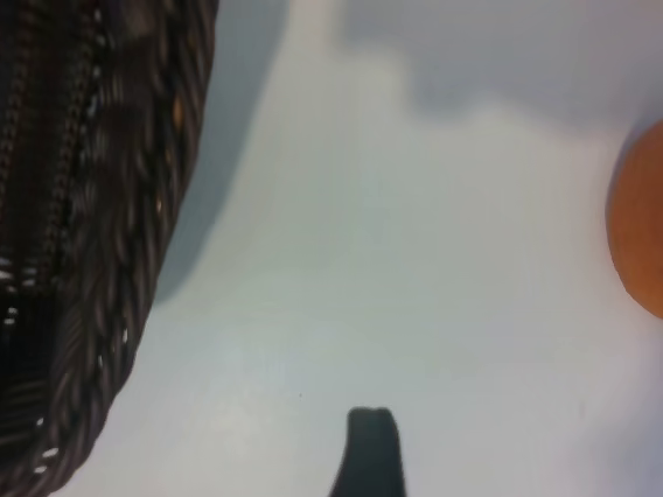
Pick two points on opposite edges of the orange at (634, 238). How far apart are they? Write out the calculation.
Actual size ≈ 6.3 cm
Edge pixels: (634, 127), (634, 299)
Apparent size = 299 − 127 = 172 px
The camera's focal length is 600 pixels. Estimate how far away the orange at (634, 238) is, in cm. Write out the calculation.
Distance from the camera = focal length × actual size ÷ apparent size = 600 × 6.3 ÷ 172 = 22.0 cm
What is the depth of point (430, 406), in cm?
22.9
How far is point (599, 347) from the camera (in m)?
0.23
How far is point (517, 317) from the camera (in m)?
0.23
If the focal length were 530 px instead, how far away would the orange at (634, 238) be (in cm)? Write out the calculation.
Distance from the camera = focal length × actual size ÷ apparent size = 530 × 6.3 ÷ 172 = 19.4 cm
